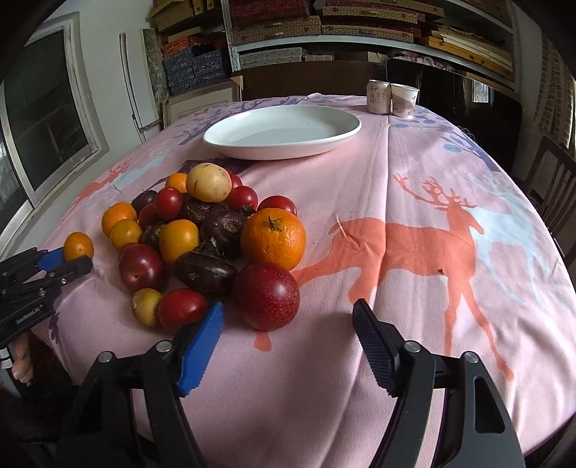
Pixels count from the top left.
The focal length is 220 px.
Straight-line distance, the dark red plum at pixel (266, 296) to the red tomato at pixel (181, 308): 5 cm.
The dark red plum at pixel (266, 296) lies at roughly 11 cm from the camera.
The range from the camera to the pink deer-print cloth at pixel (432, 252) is 15 cm.
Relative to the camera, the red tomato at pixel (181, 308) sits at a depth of 11 cm.
